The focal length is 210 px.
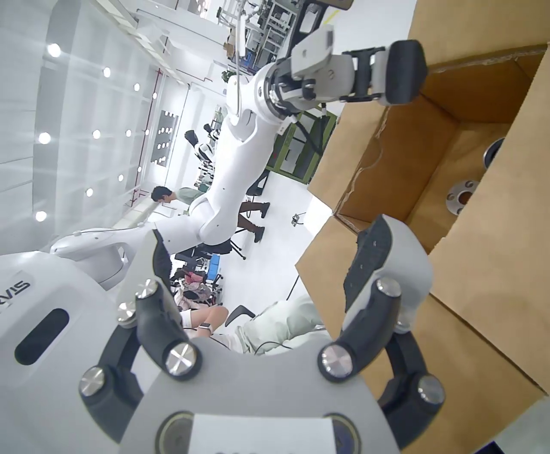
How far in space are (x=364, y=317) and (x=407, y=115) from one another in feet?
1.28

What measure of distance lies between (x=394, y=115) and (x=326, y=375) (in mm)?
397

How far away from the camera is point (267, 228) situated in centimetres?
295.5

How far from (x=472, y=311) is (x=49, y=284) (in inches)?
17.45

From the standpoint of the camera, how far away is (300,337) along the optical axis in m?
0.81

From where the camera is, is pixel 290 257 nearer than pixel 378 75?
No

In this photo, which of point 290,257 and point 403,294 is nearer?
point 403,294

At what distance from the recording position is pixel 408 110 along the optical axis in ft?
1.06

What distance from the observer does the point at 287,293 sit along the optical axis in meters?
1.91

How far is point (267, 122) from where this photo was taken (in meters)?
0.31

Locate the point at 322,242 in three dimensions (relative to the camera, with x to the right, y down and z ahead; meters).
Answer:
(0.097, 0.038, 0.355)

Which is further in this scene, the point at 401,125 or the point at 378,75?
the point at 401,125

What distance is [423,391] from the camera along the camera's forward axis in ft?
0.18

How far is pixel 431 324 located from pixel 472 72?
11.09 inches

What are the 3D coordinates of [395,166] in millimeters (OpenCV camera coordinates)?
(233, -97, 354)

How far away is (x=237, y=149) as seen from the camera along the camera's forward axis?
353 mm

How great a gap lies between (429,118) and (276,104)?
0.29 m

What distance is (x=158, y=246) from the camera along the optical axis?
10.2 centimetres

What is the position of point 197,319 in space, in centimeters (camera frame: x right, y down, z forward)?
(-34.8, 50.1, 102.8)

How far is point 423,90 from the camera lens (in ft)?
0.92

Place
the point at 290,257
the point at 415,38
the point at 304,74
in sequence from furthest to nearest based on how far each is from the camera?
the point at 290,257 > the point at 415,38 > the point at 304,74

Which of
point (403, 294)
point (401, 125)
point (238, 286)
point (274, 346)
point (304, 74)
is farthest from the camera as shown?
point (238, 286)

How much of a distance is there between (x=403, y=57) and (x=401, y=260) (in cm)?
22.2
